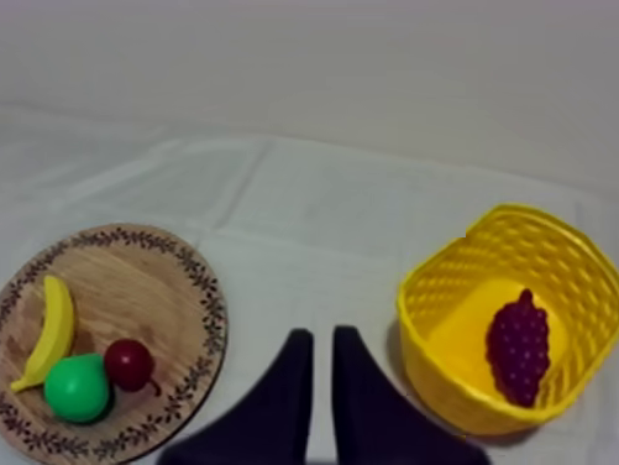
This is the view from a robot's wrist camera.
In this image, which is closer: the basket at [431, 354] or the grapes at [519, 345]? Answer: Going with the basket.
Does the camera see point [292, 285] at a greater distance than point [80, 62]? Answer: no
The round wooden board at [141, 278] is how far from the camera? Roughly is fine. Answer: Approximately 0.52 m.
How far into the scene is point [82, 21], counting from the camera? Roughly is fine. Answer: About 0.64 m.
How far off is point [439, 304] from whoever took this picture? Roughly is fine. Answer: Close to 0.46 m.
